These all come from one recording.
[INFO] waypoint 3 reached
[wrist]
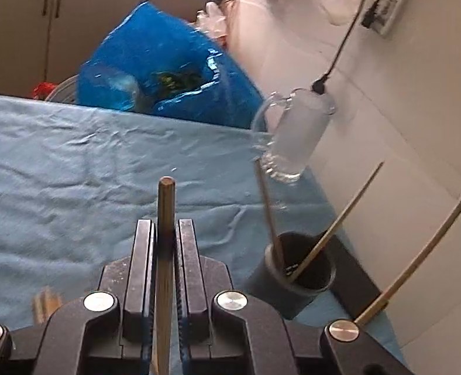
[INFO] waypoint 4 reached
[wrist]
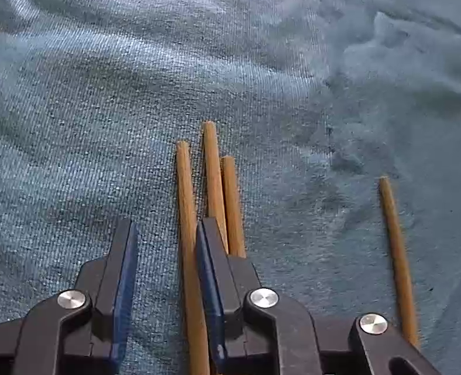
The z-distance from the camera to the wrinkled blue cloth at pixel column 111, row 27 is 15.1 cm.
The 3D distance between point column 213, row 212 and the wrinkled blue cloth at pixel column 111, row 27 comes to 9.9 cm.
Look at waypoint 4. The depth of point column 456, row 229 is 18.4 cm.
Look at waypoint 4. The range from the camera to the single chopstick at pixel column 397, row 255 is 16.2 cm.
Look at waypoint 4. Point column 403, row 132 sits 19.0 cm from the camera.
